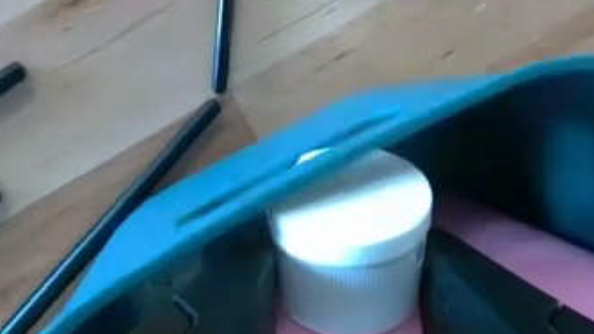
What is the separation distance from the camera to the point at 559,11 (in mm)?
182

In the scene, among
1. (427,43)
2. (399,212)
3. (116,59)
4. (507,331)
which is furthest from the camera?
(427,43)

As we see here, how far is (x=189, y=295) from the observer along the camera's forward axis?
2.91 inches

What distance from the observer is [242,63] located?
162 mm

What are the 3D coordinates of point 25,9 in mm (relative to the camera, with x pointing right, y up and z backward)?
(-69, 40, -145)

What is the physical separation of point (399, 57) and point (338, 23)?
2.2 cm

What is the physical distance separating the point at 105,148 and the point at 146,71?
24 mm

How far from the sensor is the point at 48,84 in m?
0.15

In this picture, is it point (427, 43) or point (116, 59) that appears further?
point (427, 43)

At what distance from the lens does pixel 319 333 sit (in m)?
0.09

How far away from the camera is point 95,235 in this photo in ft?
0.53

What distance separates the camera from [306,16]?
163 millimetres

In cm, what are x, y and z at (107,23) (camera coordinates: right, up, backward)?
(-5.0, 3.8, -15.1)

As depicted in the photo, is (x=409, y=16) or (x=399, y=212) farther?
(x=409, y=16)

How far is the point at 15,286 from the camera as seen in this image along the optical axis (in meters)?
0.16

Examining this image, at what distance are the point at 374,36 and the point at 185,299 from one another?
11.7 centimetres

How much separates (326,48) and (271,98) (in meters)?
0.02
